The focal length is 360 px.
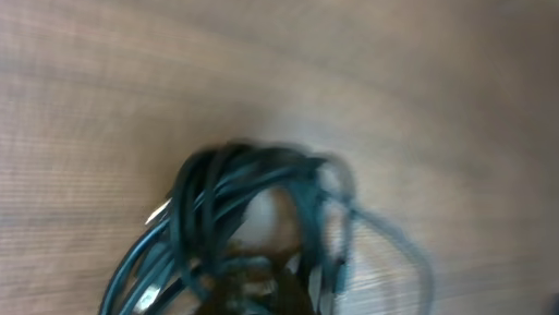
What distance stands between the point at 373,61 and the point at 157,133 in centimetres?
18.4

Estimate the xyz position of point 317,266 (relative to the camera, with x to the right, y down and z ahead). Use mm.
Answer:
(24, 69, 225)

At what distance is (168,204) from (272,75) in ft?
0.33

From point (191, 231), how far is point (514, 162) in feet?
1.49

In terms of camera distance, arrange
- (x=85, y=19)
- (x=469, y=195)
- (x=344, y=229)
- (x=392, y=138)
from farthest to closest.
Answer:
(x=469, y=195), (x=392, y=138), (x=344, y=229), (x=85, y=19)

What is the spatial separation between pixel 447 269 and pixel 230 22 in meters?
0.30

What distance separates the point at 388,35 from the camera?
0.29 metres

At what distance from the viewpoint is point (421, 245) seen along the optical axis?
0.32 meters

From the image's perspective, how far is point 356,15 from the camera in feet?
0.89

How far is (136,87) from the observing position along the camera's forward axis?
16.6 cm

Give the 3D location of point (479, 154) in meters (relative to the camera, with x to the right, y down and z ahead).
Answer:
(0.220, -0.004, 0.398)

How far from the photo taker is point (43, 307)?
13.9 cm

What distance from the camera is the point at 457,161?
14.33 inches

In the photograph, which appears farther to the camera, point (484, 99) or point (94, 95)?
point (484, 99)

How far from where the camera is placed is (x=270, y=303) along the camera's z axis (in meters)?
0.20

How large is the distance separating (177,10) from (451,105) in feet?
0.95

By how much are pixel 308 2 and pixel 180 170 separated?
0.485ft

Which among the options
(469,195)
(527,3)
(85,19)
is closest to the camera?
(85,19)

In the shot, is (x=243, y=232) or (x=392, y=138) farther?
(x=392, y=138)

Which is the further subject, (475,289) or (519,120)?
(519,120)

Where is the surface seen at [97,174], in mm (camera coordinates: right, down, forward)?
(-82, 8, 154)

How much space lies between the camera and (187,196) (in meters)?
0.16

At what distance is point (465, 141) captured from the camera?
377mm
